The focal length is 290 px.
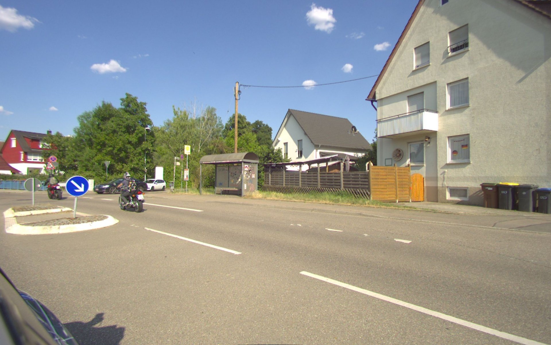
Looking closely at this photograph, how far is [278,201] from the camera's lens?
15660 millimetres

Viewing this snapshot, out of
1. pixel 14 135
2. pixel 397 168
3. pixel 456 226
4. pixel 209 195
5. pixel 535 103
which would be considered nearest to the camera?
pixel 456 226

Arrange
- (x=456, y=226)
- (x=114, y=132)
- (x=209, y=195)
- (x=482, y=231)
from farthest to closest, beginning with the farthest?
(x=114, y=132), (x=209, y=195), (x=456, y=226), (x=482, y=231)

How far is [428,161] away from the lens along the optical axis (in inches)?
621

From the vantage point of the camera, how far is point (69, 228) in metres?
7.82

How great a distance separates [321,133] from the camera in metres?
36.2

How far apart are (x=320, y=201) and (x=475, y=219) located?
6.74 meters

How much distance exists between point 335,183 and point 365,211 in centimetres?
493

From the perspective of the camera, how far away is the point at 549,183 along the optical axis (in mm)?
11104

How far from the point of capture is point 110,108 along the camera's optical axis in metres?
38.7

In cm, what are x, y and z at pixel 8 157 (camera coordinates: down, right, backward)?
(-267, -5127, -5580)

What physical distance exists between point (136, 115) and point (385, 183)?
35.0 m

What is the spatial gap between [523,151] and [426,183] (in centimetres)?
461

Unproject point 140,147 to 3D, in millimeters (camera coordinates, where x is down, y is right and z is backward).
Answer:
(-3171, -17700, -38823)

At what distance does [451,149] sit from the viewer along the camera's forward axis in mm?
14656

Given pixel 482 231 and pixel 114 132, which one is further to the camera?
pixel 114 132

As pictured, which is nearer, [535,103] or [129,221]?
[129,221]

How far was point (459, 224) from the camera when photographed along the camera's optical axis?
8.44m

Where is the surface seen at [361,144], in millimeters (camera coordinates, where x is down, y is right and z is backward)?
(-3564, 12128, -38469)

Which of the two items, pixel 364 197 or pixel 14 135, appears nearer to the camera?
pixel 364 197

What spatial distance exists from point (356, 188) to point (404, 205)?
7.79 ft

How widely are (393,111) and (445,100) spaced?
11.2ft

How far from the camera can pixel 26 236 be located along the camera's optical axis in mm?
7264
